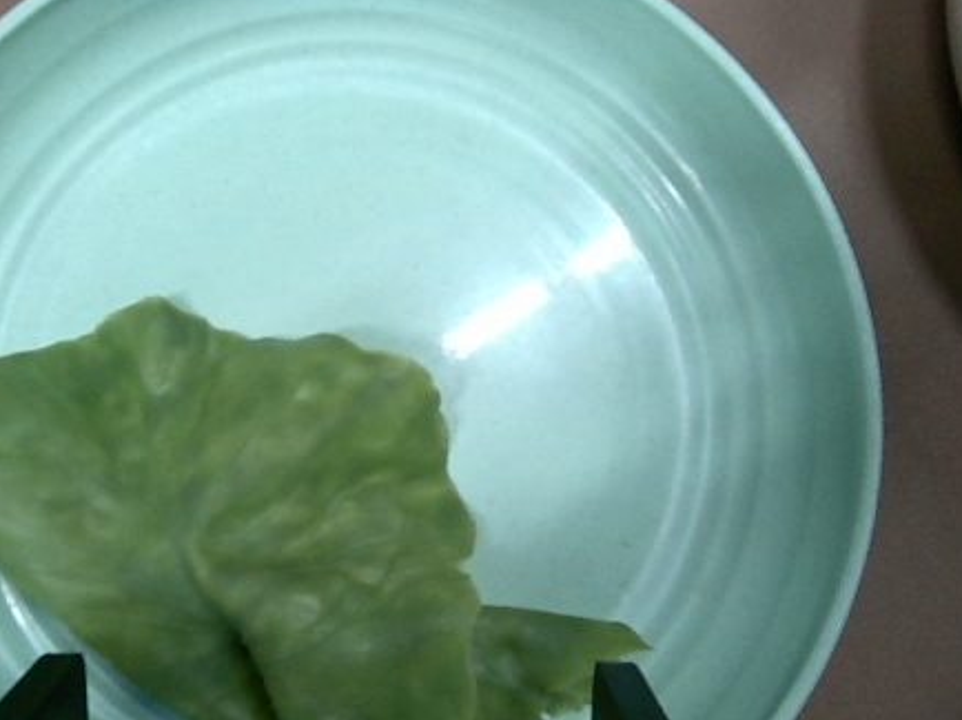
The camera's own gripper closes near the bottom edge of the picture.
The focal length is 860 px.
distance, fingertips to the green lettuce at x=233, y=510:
43 millimeters
